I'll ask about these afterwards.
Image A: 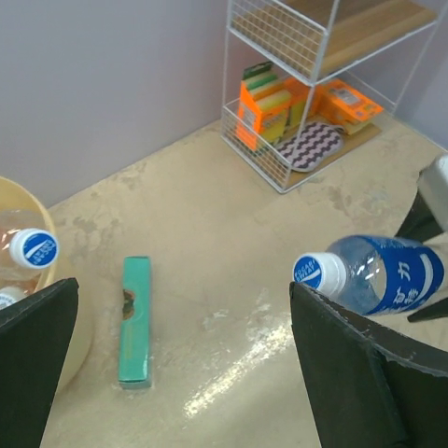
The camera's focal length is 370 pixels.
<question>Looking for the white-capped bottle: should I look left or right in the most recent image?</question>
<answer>right</answer>
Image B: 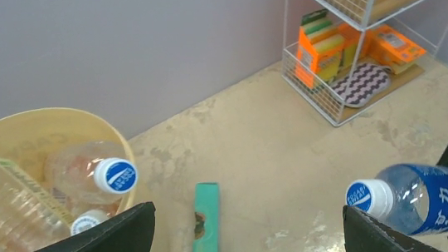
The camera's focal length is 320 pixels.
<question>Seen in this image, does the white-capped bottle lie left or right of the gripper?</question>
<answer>right</answer>
